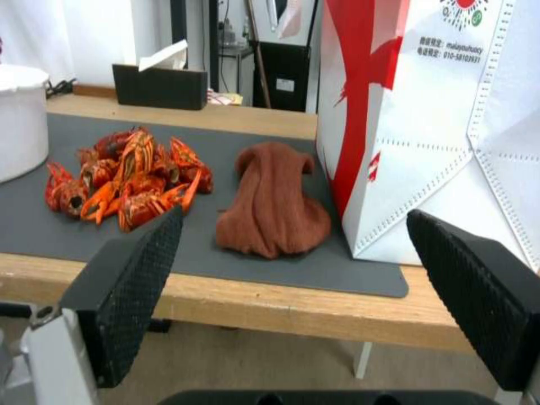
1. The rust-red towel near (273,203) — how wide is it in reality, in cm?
about 11.4 cm
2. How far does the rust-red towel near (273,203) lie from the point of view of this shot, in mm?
about 288 mm
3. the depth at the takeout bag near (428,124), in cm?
about 24.7 cm
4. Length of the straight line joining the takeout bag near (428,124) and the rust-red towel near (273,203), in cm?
about 15.5 cm
